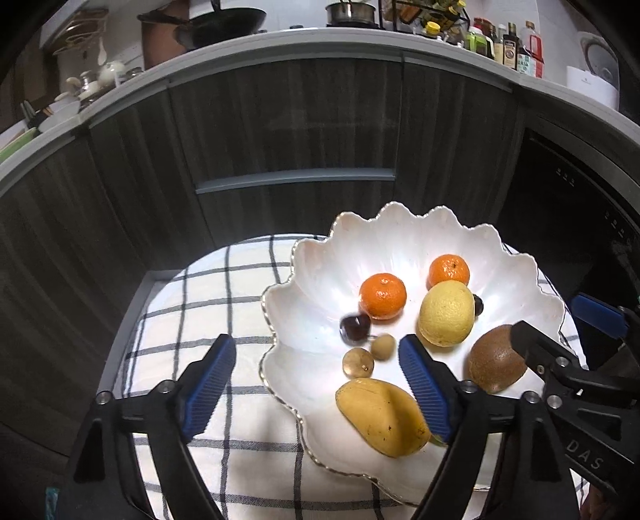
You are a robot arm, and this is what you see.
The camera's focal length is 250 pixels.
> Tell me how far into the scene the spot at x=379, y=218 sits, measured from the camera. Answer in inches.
10.4 inches.
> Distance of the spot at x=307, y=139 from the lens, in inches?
22.3 inches, roughly.
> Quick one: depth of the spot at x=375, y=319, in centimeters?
It's 23.6 centimeters away.
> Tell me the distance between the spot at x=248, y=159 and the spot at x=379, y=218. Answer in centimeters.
Around 48.9 centimeters, point to point.
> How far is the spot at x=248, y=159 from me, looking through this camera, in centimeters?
60.0 centimeters, roughly.
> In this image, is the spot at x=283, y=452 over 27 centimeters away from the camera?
no
